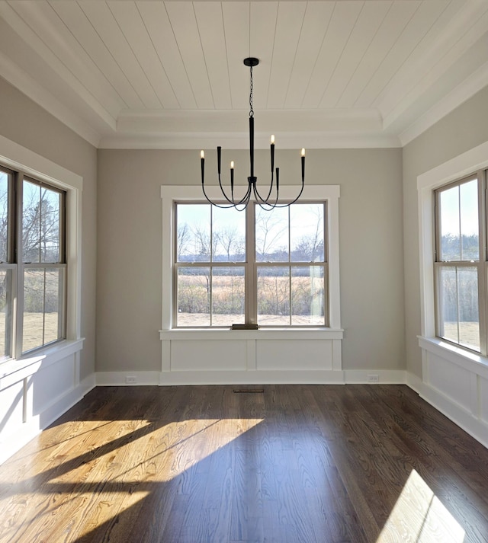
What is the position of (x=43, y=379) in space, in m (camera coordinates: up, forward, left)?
(-0.91, 3.18, 1.67)

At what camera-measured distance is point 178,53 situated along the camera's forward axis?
2912mm

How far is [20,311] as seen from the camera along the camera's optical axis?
9.71 ft

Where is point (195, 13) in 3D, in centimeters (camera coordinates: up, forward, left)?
(166, 245, 31)

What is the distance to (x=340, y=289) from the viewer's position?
4309mm

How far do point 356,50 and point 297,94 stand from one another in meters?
0.78

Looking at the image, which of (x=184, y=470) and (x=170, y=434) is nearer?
(x=184, y=470)

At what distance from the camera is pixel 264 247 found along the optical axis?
4441mm

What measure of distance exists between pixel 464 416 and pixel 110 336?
3.52 metres

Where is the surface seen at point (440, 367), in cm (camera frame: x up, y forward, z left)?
(-89, 353, -182)

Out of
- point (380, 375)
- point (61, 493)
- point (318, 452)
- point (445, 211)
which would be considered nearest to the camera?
point (61, 493)

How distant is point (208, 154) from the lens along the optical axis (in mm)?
4293

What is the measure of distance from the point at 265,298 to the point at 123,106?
2.54 m

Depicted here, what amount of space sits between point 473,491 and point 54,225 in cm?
382

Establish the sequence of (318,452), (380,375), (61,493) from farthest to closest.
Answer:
(380,375) > (318,452) > (61,493)

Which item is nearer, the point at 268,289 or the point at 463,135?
the point at 463,135

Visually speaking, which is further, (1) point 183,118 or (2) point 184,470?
(1) point 183,118

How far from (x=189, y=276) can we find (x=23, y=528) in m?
2.84

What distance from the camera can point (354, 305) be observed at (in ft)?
14.1

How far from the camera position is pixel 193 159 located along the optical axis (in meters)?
4.31

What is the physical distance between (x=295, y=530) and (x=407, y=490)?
30.4 inches

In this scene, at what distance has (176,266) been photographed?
173 inches

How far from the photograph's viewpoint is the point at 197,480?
7.75ft
